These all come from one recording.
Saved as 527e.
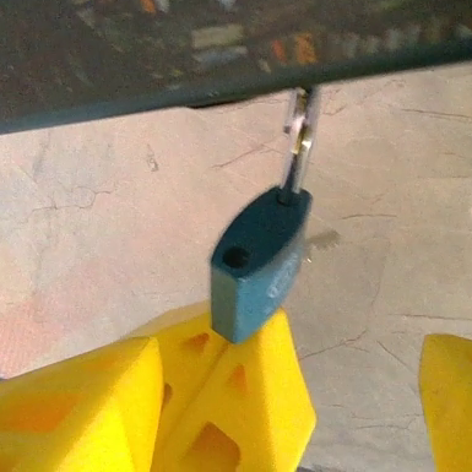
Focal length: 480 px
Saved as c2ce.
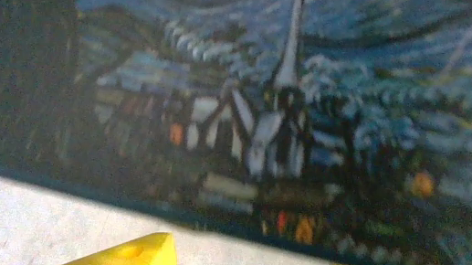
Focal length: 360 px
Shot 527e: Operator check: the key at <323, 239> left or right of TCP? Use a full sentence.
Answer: Relative to the end effector, the key at <323, 239> falls on the right.
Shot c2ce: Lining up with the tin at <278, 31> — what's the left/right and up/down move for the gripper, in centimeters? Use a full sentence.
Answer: Aiming the tool tip at the tin at <278, 31> without moving forward requires 0.3 cm right and 6.1 cm up.
